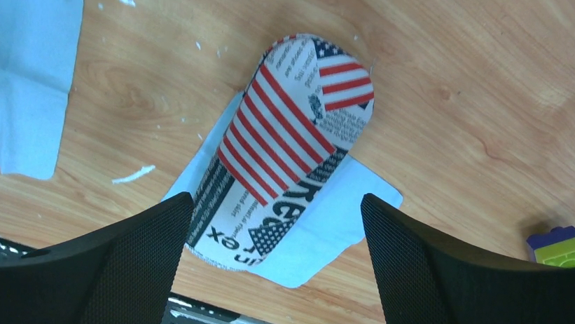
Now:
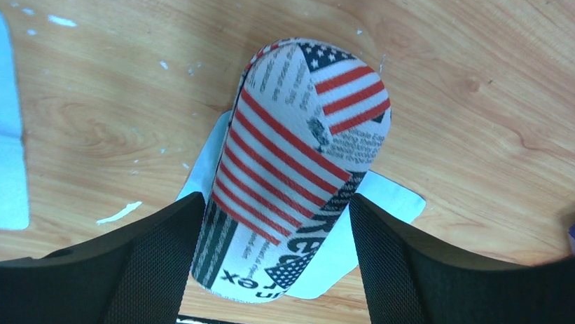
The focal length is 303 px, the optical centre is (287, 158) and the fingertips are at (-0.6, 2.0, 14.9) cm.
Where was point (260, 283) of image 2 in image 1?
[241, 244]
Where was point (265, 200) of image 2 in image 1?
[262, 161]
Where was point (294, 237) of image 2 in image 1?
[280, 200]
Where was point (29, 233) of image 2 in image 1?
[50, 184]
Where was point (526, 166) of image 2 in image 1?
[490, 174]
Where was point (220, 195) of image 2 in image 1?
[225, 151]
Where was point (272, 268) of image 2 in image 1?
[255, 229]
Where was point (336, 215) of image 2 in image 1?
[318, 186]
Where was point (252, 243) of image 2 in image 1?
[243, 202]
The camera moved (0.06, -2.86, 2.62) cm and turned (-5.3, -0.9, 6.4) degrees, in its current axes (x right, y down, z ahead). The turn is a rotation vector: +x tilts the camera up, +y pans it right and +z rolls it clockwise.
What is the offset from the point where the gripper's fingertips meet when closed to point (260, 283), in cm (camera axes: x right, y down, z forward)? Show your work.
In image 1: (241, 244)
Lens distortion: small
Without the rotation = (241, 244) rotated by (5.3, 0.9, -6.4) degrees = (255, 218)
Parallax in y = 218 - 283 = -65 px
Pixels from centre = 218 - 158 = 60 px
Depth = (focal length * move down - pixels from centre * move ahead) / parallax = (303 * (-2.86) - 60 * 2.62) / (-65) = (-866.58 - 157.2) / (-65) = -1023.78 / (-65) = 15.8 cm
Right of the camera = (x - centre x) * depth / focal length = (260 - 287) * 15.8 / 303 = -1.4 cm
Down from the camera = (y - centre y) * depth / focal length = (283 - 158) * 15.8 / 303 = 6.5 cm
From the fingertips = (right, down, depth) - fingertips = (-1.4, 6.5, 15.8) - (-0.6, 2.0, 14.9) = (-0.8, 4.5, 0.9) cm
Is that point where the fingertips would close? no
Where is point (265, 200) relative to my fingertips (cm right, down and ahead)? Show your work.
In image 1: (262, 161)
Lens distortion: small
Without the rotation = (262, 161) rotated by (5.3, 0.9, -6.4) degrees = (266, 135)
Parallax in y = 135 - 200 = -65 px
Pixels from centre = 135 - 158 = -23 px
Depth = (focal length * move down - pixels from centre * move ahead) / parallax = (303 * (-2.86) - (-23) * 2.62) / (-65) = (-866.58 - (-60.26)) / (-65) = -806.32 / (-65) = 12.4 cm
Right of the camera = (x - centre x) * depth / focal length = (265 - 287) * 12.4 / 303 = -0.9 cm
Down from the camera = (y - centre y) * depth / focal length = (200 - 158) * 12.4 / 303 = 1.7 cm
From the fingertips = (right, down, depth) - fingertips = (-0.9, 1.7, 12.4) - (-0.6, 2.0, 14.9) = (-0.3, -0.3, -2.5) cm
Is that point where the fingertips would close? no
